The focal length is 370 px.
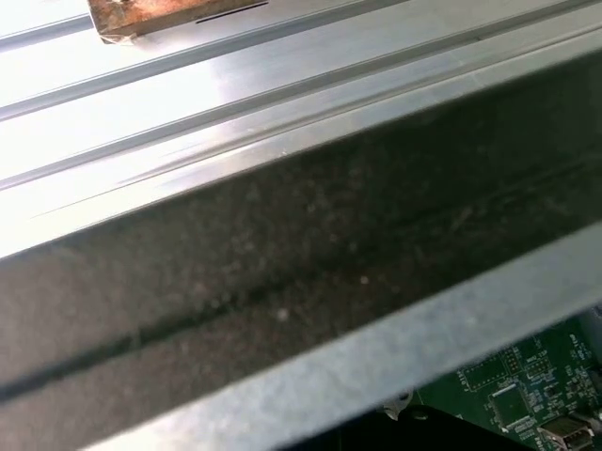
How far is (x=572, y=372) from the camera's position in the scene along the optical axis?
0.583 ft

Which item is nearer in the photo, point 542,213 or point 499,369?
point 542,213

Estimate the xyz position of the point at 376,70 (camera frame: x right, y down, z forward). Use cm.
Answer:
(4.5, -9.6, 22.4)

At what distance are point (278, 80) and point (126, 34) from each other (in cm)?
8.9

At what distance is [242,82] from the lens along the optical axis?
0.703ft

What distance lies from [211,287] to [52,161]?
0.722ft

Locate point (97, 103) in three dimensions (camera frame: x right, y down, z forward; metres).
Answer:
(-0.113, -0.070, 0.205)

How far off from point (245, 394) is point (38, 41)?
0.849ft

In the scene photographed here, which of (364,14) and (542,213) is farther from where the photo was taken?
(364,14)

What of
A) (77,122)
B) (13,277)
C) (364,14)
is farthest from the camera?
(364,14)

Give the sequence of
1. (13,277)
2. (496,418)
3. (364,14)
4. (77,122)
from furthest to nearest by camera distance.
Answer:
(364,14)
(77,122)
(496,418)
(13,277)

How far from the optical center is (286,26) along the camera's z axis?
0.22 m

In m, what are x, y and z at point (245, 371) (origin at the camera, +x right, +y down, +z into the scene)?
(-0.004, 0.010, 0.025)

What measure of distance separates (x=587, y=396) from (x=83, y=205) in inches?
10.70

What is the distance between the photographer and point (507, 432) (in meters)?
0.17

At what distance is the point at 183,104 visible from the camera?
0.21m

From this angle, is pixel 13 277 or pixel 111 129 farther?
pixel 111 129

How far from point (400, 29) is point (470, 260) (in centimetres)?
24.4

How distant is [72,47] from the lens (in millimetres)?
207

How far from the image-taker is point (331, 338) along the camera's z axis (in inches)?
1.01

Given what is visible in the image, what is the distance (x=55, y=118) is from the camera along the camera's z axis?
0.20 metres

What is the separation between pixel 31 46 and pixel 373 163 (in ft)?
0.84

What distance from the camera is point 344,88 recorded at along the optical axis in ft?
0.72
